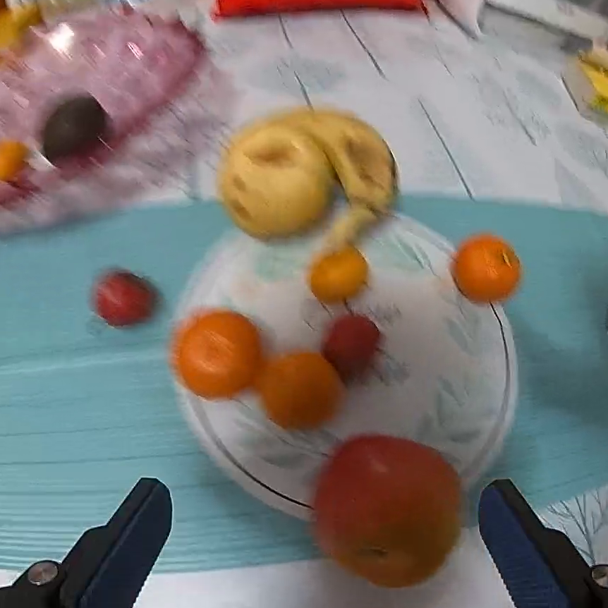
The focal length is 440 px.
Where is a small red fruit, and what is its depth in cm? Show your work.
Position in the image: (353, 342)
Opposite edges: (339, 372), (362, 315)
Apparent size = √((362 − 339)² + (372 − 315)²) = 61 px
Physical size ≈ 3.1 cm
Distance = focal length × physical size ÷ apparent size = 440 × 3.1 ÷ 61 = 22.4 cm
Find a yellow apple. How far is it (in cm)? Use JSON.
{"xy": [276, 180], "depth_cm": 21.7}
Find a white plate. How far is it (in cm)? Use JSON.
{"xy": [434, 384], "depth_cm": 24.1}
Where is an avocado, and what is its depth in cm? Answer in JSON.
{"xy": [74, 124], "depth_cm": 22.8}
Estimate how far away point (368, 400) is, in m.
0.23
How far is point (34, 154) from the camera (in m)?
0.27
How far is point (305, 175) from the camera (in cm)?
22.1
